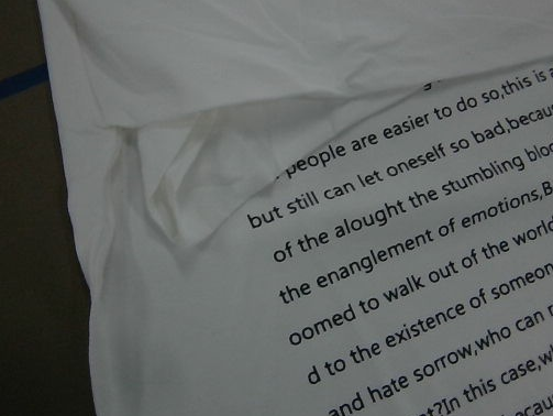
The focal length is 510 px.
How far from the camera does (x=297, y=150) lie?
283 mm

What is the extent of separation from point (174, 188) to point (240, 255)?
0.050 metres

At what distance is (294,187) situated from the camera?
0.919 feet

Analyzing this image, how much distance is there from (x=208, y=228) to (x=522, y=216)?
0.178 meters

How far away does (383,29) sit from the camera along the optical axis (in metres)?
0.300

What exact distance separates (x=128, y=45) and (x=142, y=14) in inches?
0.82

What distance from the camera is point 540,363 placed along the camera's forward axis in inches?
11.04

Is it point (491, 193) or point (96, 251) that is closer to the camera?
point (96, 251)

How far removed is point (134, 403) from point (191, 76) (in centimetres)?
17.2

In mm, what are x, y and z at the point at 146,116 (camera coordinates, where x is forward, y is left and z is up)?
(275, 70, 50)

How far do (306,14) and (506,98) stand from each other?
0.129 meters

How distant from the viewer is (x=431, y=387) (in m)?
0.272

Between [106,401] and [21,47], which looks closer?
[106,401]

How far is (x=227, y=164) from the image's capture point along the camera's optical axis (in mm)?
278

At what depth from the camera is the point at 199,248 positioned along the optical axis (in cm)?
26.9

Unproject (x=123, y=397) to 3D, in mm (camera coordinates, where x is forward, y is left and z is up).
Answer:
(258, 76, -94)

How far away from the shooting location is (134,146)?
275 millimetres

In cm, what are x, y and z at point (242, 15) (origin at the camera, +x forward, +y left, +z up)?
(29.1, 2.0, 11.0)

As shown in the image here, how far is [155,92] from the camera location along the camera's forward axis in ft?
0.911

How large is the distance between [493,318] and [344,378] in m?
0.089

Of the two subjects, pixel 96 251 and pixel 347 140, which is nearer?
pixel 96 251
